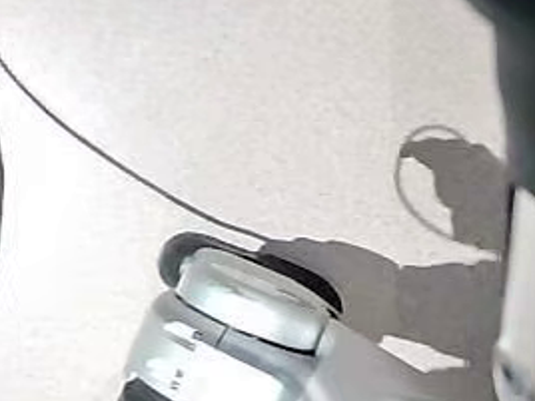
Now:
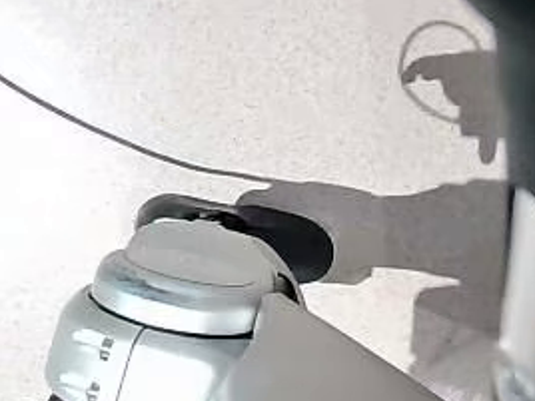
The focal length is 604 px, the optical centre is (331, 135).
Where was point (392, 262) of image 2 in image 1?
[402, 331]
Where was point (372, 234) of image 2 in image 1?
[383, 299]
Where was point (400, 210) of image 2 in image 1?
[411, 276]
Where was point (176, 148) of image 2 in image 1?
[204, 194]
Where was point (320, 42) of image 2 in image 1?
[348, 108]
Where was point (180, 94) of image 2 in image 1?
[214, 143]
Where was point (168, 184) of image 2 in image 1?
[193, 227]
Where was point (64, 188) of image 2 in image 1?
[96, 221]
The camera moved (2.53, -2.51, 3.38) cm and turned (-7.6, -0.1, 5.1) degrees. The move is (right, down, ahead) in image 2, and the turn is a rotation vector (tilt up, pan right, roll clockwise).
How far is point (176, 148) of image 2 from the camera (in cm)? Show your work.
Same point in image 1: (204, 194)
Lens distortion: small
With the camera's turn undone = (204, 194) rotated by (7.6, 0.1, -5.1) degrees = (208, 125)
Parallax in x = 208 - 176 = 32 px
Pixels from centre = 208 - 331 = -123 px
Depth = (focal length * move right - pixels from centre * move ahead) / parallax = (604 * 2.53 - (-123) * 3.38) / 32 = (1528.12 - (-415.74)) / 32 = 1943.86 / 32 = 60.7 cm
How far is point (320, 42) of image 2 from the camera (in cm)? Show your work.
Same point in image 1: (348, 108)
Lens distortion: small
With the camera's turn undone = (348, 108) rotated by (7.6, 0.1, -5.1) degrees = (343, 25)
Parallax in x = 343 - 320 = 23 px
Pixels from centre = 343 - 331 = 12 px
Depth = (focal length * move right - pixels from centre * move ahead) / parallax = (604 * 2.53 - 12 * 3.38) / 23 = (1528.12 - 40.56) / 23 = 1487.56 / 23 = 64.7 cm
